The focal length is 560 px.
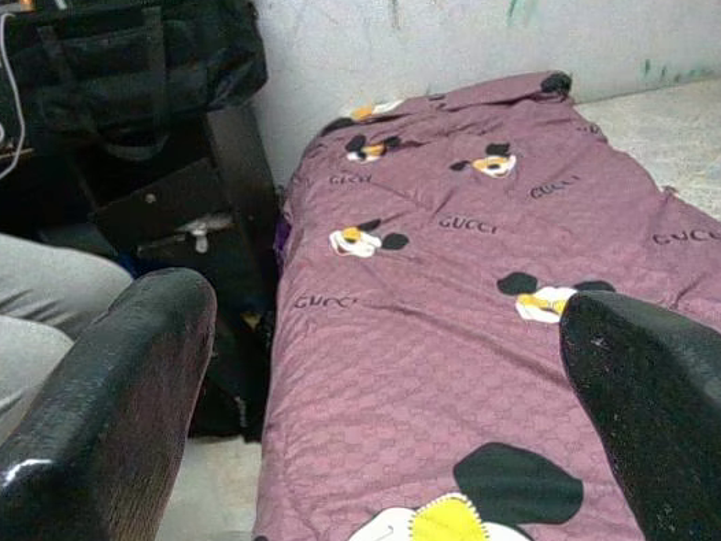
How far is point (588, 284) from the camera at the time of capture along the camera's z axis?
0.69 meters

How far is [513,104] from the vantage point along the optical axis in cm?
123.1

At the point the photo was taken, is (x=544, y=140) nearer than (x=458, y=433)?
No

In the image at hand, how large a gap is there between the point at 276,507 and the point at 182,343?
48.6cm

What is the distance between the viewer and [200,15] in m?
0.93

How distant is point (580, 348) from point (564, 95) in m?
1.26

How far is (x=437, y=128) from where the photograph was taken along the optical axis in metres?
1.21

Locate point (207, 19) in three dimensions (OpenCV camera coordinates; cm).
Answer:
(-25.7, -42.2, 93.4)

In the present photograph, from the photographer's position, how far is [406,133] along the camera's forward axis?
4.006ft

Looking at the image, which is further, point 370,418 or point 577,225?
point 577,225

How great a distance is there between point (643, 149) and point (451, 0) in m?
0.54

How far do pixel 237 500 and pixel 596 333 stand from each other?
3.396 ft

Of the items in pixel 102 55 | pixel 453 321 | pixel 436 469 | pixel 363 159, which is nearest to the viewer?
pixel 436 469

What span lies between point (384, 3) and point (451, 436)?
103.8 centimetres

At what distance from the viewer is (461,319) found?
2.254 ft

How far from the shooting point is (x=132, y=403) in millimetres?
65

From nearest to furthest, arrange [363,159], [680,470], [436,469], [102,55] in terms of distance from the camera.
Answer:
1. [680,470]
2. [436,469]
3. [102,55]
4. [363,159]

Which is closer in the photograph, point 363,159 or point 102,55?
point 102,55

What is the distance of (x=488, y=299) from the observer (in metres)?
0.71

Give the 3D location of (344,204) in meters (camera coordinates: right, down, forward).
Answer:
(-0.029, -0.119, 1.018)

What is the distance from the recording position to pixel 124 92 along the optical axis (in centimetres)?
95.5

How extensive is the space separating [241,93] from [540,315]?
0.67 meters

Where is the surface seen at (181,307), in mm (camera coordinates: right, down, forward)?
(-27, 6, 85)
